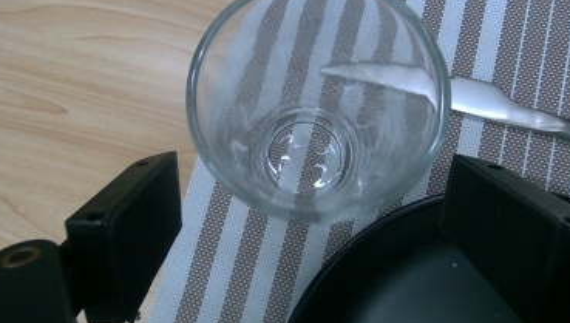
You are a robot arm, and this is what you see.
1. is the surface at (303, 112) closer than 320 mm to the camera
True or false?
true
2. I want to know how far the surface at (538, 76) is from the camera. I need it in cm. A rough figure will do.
roughly 19 cm
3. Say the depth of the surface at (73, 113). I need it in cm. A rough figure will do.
roughly 20 cm
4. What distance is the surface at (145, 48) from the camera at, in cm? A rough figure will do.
roughly 20 cm
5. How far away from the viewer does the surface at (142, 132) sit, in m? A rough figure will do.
roughly 0.20 m
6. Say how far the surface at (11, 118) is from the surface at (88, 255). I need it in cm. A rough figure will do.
roughly 20 cm
